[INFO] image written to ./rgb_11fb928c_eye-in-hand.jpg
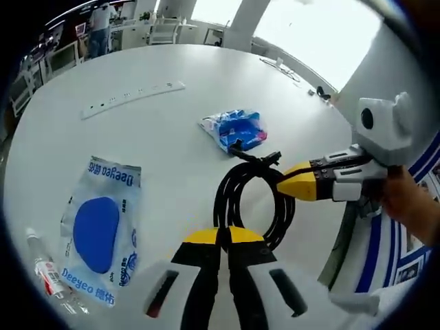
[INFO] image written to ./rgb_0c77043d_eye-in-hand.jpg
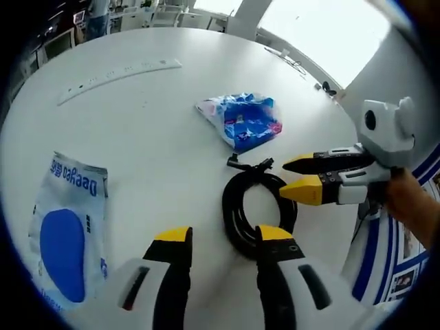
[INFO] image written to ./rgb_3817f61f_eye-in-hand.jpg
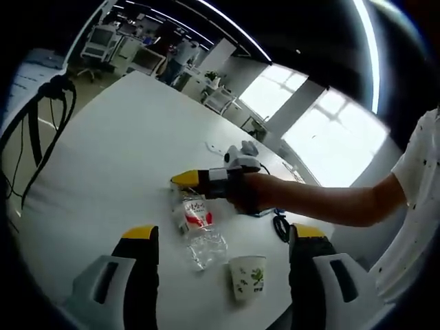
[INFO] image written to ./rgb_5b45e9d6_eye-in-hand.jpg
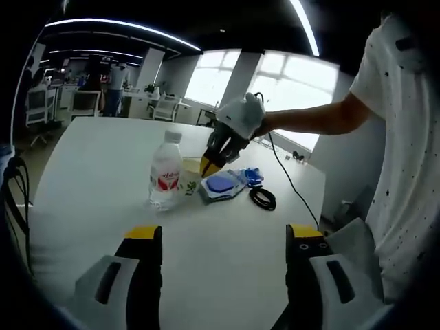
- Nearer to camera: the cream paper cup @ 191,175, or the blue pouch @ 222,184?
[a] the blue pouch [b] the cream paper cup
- b
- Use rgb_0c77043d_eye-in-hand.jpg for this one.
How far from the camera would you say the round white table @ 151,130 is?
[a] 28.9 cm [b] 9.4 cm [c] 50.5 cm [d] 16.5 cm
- d
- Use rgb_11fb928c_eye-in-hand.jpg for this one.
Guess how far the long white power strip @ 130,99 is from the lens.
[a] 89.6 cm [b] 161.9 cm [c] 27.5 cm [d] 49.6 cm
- c
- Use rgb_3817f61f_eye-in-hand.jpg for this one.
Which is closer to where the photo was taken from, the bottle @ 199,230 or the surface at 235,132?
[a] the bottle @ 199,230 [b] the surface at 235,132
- a
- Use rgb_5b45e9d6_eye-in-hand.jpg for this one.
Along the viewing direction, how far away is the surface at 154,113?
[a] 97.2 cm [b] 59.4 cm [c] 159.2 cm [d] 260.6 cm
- d
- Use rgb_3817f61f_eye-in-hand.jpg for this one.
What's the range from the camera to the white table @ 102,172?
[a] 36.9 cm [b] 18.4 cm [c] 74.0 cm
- b
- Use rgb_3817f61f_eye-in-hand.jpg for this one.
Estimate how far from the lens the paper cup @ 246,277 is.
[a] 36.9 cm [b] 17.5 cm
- b
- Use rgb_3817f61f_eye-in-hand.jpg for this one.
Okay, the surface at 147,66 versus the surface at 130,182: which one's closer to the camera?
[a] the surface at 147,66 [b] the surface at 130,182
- b
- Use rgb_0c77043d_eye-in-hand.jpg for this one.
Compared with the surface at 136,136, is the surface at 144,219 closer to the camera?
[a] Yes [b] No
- a
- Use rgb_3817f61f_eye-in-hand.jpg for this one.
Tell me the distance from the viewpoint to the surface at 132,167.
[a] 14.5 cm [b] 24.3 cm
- b
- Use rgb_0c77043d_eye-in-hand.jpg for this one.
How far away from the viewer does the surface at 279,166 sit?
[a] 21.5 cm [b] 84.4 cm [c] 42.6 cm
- a
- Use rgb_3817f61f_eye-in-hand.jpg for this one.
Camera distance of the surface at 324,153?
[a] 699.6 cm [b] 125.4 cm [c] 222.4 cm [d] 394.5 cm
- c
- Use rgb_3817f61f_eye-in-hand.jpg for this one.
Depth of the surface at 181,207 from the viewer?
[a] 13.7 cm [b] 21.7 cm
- b
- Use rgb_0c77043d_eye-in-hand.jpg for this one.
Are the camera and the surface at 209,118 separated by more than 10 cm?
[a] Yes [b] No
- a
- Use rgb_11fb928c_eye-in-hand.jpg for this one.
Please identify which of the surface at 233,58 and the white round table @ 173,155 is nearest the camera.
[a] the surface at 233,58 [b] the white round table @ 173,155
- b
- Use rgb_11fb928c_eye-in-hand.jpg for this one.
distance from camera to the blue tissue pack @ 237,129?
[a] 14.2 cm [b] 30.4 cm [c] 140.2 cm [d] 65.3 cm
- b
